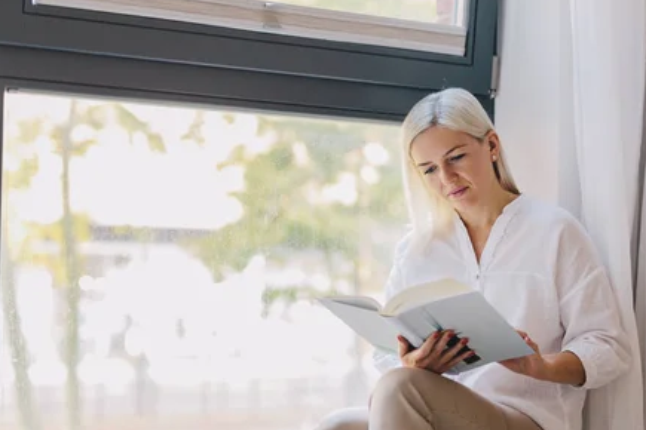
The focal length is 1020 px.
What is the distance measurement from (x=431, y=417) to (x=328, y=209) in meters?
0.79

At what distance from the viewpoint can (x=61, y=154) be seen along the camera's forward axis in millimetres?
2320

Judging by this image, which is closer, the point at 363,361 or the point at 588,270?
the point at 588,270

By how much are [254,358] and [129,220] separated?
1.55 ft

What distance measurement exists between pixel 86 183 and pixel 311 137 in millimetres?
592

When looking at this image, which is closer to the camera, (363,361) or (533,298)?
(533,298)

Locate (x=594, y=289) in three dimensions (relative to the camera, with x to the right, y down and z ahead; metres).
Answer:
(0.60, 0.17, 2.26)

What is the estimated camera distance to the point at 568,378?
2179 mm

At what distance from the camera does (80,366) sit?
2330mm

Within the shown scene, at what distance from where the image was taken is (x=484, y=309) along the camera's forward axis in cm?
178

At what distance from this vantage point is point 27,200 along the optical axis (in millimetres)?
2280

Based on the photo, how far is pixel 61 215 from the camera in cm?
231

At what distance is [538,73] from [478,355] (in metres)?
0.97

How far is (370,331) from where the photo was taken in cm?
208

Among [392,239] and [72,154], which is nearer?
[72,154]

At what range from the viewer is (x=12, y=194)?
89.2 inches

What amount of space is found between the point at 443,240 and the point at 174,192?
25.7 inches

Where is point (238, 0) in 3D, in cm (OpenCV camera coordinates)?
(-20, -51, 244)

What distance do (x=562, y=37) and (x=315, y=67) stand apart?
0.62 metres

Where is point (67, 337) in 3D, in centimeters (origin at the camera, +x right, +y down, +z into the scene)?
(-58, 28, 232)

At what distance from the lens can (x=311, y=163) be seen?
2617mm
